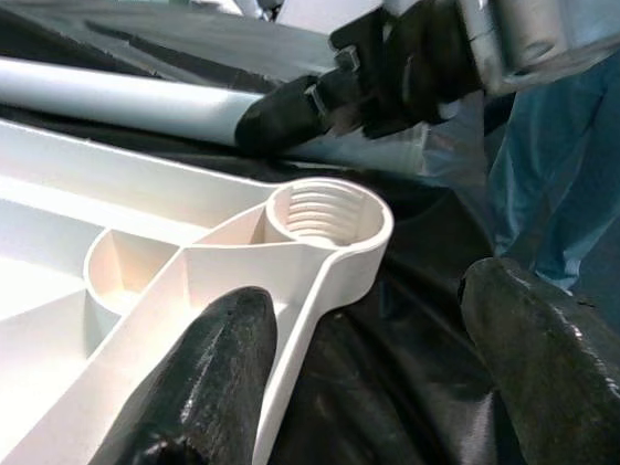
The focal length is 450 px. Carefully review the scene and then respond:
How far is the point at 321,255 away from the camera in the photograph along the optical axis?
0.615 ft

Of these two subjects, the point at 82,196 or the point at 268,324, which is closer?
the point at 268,324

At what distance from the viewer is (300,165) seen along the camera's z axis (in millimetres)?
291

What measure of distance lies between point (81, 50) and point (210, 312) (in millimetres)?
366

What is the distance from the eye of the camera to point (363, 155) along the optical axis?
281 mm

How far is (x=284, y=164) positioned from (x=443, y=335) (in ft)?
0.484

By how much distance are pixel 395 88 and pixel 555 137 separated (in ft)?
2.692

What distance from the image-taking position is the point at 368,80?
0.732 feet

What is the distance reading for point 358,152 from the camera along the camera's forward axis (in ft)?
0.920

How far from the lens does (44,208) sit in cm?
18.8

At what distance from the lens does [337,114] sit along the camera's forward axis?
236 mm

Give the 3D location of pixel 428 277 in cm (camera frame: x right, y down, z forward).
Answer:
(6.0, 2.3, 22.6)

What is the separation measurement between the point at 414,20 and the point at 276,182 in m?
0.121

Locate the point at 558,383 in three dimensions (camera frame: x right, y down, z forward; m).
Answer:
(0.039, 0.024, 0.068)

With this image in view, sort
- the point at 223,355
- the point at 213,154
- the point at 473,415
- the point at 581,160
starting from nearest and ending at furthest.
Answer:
the point at 223,355, the point at 473,415, the point at 213,154, the point at 581,160

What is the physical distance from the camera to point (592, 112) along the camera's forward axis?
0.846m

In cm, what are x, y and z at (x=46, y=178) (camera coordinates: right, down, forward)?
(-13.4, -2.8, 23.5)

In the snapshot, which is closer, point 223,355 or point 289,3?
point 223,355

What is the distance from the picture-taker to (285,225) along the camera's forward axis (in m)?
0.222

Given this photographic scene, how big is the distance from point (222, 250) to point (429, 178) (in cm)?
16.9

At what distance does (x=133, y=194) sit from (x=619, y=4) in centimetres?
22.6

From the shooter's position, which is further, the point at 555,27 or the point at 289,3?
the point at 289,3

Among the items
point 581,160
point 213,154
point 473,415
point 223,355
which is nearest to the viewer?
point 223,355
